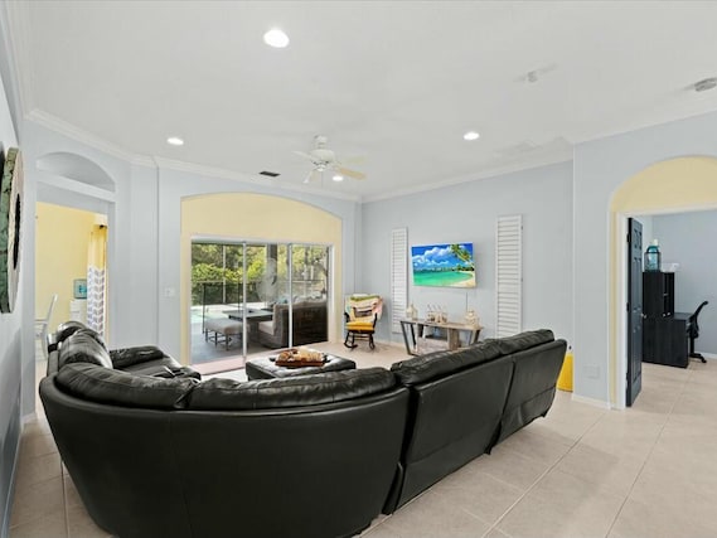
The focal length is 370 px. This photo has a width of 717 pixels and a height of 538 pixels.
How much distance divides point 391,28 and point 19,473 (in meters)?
3.96

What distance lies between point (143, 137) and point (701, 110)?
219 inches

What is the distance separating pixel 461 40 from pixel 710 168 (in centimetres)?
271

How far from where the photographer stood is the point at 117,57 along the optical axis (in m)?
2.60

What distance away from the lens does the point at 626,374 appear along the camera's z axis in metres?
3.82

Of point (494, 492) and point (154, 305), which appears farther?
point (154, 305)

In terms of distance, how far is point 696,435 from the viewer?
10.5 feet

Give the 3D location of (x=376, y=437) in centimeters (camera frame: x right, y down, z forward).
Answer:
(9, 83, 180)

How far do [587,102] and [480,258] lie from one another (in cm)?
284

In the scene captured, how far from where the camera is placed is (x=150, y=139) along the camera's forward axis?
165 inches

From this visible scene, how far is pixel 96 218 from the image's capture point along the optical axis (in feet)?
21.0

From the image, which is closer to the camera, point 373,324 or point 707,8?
point 707,8

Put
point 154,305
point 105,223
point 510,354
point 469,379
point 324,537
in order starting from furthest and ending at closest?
point 105,223 → point 154,305 → point 510,354 → point 469,379 → point 324,537

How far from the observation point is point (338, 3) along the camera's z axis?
2.06 metres

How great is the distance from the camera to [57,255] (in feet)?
20.4

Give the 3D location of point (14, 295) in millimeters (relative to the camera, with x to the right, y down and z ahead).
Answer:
(-2139, 164, 2308)

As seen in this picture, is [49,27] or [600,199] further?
[600,199]

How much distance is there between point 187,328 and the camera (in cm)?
541

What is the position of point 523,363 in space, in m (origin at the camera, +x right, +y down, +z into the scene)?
(1.23, 0.70, 2.74)

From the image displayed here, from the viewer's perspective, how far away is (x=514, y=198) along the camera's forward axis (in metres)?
5.36

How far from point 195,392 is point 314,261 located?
18.0 feet

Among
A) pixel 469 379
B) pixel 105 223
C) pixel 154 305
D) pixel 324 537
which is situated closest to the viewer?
pixel 324 537

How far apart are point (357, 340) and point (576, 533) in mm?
5306
